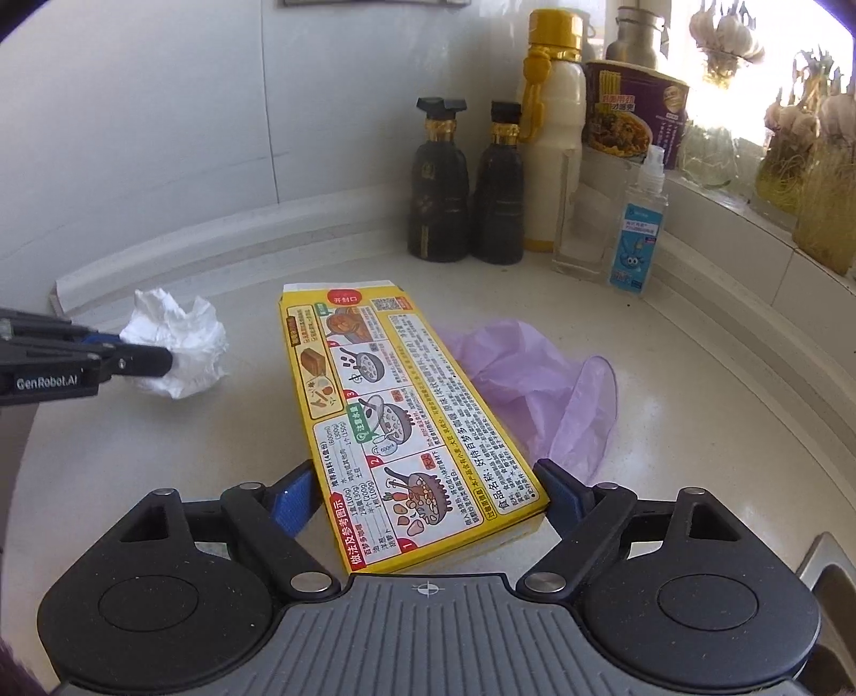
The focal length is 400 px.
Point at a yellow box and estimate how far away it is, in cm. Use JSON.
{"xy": [420, 472], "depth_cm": 11.4}
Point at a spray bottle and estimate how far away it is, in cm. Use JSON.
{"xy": [643, 211], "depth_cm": 28.0}
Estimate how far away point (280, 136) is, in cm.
28.9
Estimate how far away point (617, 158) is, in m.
0.330
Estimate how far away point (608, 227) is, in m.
0.330
